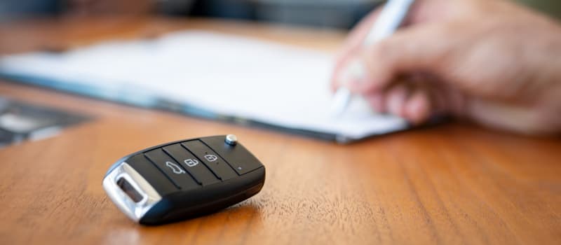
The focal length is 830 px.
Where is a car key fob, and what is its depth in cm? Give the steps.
Location: (183, 179)
Edge pixels: (106, 192), (264, 166)
Span in the image = √((264 - 106)² + (192 - 166)²) = 160 px
Real span ≈ 6.8 cm
Distance = focal length · real span / span in the image = 830 · 6.8 / 160 = 35.3 cm
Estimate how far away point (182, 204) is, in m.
0.342
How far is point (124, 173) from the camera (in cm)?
34.7
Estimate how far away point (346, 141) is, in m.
0.503
